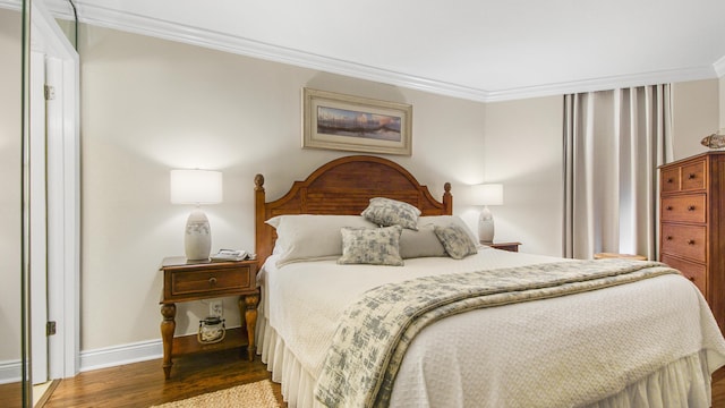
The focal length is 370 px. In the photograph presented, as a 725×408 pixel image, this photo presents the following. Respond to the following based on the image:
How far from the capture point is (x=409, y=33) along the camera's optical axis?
9.17 ft

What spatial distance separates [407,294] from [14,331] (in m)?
1.36

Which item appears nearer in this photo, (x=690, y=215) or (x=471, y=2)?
(x=471, y=2)

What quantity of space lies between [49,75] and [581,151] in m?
4.56

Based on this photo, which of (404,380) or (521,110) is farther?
(521,110)

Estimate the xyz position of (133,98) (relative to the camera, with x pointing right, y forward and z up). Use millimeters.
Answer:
(-1601, 2572, 739)

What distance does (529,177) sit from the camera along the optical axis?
4.08 m

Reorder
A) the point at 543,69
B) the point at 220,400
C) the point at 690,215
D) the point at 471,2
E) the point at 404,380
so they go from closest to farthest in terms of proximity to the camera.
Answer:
the point at 404,380 → the point at 220,400 → the point at 471,2 → the point at 690,215 → the point at 543,69

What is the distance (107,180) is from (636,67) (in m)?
4.50

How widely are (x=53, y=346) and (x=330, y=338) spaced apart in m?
1.95

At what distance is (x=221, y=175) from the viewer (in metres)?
2.60

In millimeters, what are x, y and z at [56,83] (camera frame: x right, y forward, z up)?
(-1913, 2301, 753)

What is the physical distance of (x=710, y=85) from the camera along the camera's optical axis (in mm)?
3438

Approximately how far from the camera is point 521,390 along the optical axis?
1187 millimetres

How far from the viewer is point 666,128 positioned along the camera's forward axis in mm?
3559

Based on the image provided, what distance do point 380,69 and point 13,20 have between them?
272 centimetres

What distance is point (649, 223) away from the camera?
3580 mm

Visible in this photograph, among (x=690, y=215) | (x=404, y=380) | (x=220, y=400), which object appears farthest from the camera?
(x=690, y=215)

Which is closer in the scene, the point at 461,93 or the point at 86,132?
the point at 86,132

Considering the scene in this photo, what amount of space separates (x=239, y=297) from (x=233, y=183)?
882 millimetres

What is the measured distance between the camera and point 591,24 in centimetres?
262

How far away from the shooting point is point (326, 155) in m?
3.33

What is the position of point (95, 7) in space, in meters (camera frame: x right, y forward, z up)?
(-1.75, 2.42, 1.29)
